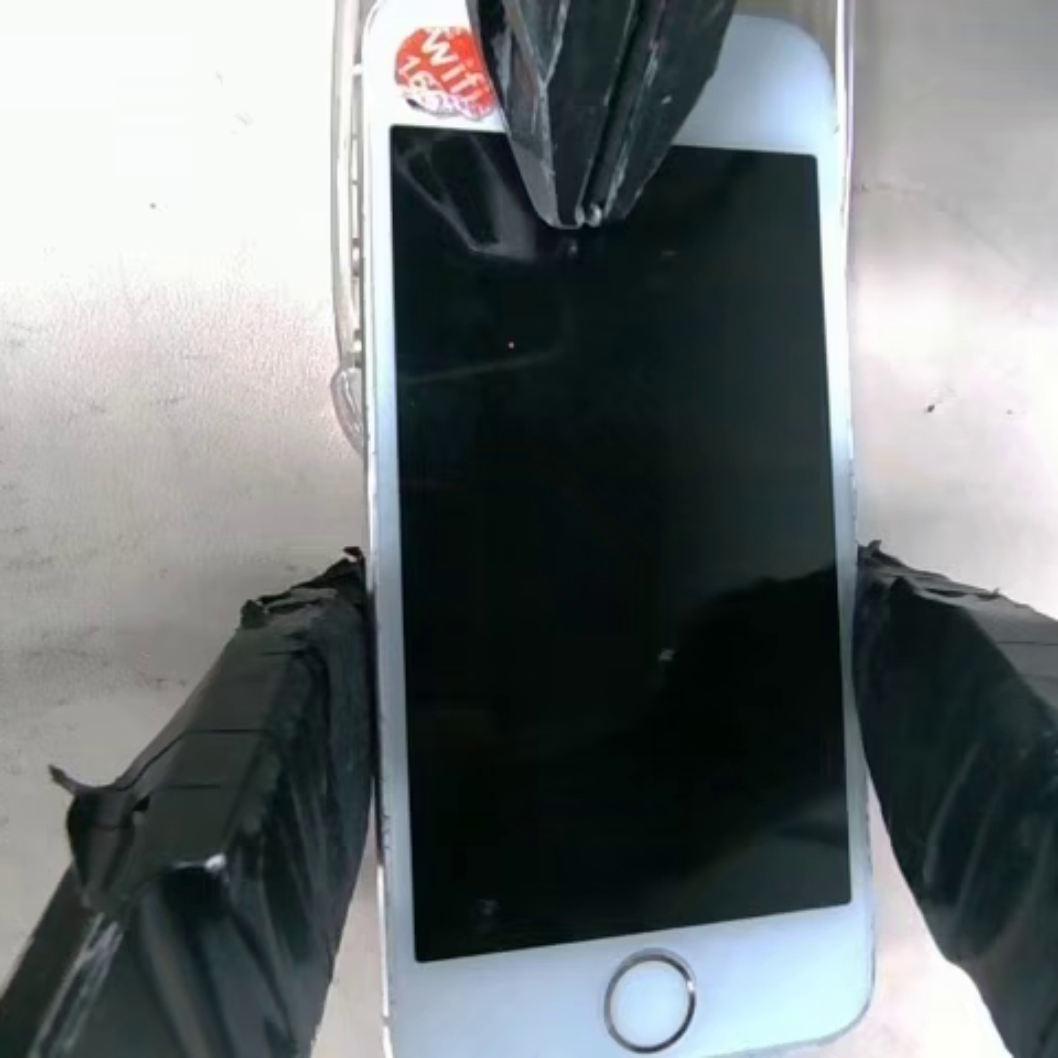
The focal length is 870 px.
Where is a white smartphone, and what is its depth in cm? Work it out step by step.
Location: (629, 860)
Edges: (372, 535), (852, 517)
Apparent size = sqrt((852 - 372)**2 + (535 - 517)**2) = 480 px
Actual size ~ 5.5 cm
Depth = focal length * actual size / apparent size = 870 * 5.5 / 480 = 10.0 cm
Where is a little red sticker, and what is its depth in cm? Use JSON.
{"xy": [441, 78], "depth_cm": 9.1}
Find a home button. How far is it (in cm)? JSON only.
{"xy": [653, 986], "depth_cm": 9.2}
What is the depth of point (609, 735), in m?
0.091
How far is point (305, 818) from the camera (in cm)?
6.9
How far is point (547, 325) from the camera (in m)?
0.092
